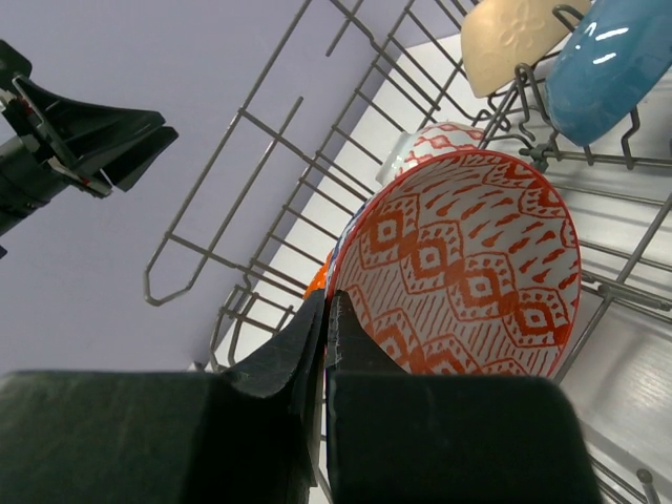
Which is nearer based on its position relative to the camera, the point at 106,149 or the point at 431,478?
the point at 431,478

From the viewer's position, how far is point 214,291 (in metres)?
0.774

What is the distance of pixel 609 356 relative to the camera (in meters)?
0.263

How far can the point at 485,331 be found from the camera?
0.643 feet

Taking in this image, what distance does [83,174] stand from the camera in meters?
0.356

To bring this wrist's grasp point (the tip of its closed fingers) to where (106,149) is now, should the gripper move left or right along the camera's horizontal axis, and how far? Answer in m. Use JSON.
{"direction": "left", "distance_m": 0.199}

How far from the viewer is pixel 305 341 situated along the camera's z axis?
0.316 feet

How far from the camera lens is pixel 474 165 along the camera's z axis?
166 millimetres

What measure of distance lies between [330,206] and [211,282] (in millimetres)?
274

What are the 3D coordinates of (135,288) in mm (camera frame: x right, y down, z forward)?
(-361, 66, 713)

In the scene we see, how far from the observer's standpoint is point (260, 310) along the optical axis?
0.690 metres

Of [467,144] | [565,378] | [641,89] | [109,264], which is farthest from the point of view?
[109,264]

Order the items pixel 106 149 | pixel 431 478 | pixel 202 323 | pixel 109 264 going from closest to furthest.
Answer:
pixel 431 478 → pixel 106 149 → pixel 109 264 → pixel 202 323

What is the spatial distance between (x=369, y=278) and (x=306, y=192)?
2.059ft

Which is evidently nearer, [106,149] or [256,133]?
[106,149]

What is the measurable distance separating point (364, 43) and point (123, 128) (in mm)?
566

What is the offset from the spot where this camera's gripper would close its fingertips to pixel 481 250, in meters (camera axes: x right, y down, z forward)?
(0.070, -0.018, 0.044)

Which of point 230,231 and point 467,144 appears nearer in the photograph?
point 467,144

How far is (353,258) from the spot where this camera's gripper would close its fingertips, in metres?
0.026

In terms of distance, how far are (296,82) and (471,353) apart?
0.671 metres

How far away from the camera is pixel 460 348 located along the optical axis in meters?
0.195

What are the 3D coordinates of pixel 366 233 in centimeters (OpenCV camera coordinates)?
(0.9, -0.7, 17.1)

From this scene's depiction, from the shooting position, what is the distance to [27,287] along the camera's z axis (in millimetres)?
641

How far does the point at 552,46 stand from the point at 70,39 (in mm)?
638

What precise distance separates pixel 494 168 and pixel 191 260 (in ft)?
2.195

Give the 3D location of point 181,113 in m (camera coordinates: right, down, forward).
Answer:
(-0.269, -0.224, 0.677)

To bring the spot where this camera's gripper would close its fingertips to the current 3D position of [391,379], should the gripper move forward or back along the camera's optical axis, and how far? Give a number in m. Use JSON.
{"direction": "back", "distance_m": 0.115}
